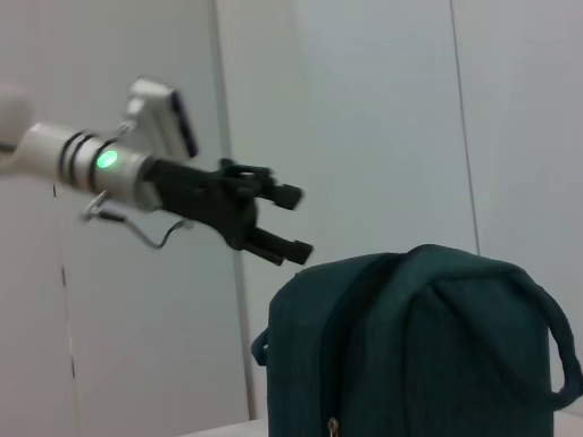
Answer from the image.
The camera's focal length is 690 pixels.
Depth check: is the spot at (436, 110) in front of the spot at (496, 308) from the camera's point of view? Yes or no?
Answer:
No.
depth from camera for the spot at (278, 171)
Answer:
128.9 centimetres, roughly.
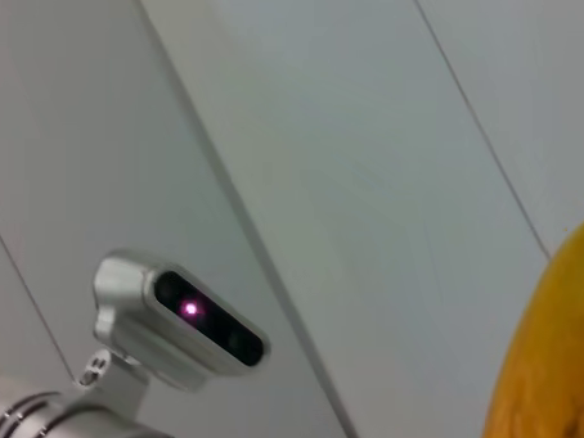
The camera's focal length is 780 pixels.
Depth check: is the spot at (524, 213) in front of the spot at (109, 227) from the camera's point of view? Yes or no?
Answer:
Yes.
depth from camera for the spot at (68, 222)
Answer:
129.7 centimetres, roughly.
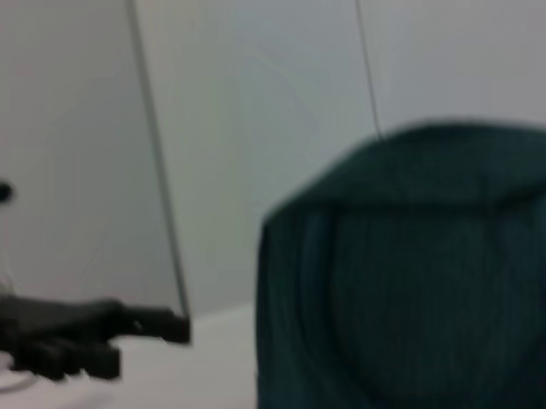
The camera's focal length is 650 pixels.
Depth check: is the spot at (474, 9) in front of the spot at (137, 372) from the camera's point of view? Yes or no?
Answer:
Yes.
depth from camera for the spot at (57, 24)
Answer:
142.5 centimetres, roughly.
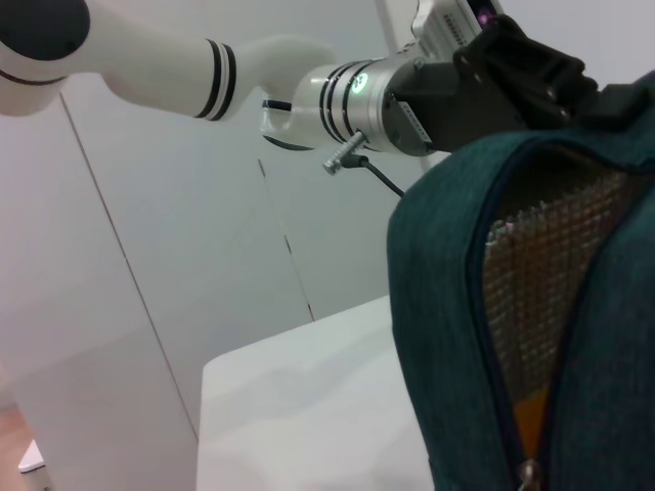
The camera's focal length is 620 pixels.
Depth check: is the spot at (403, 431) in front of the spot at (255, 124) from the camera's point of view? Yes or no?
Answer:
Yes.
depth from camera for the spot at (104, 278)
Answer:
137.4 centimetres, roughly.
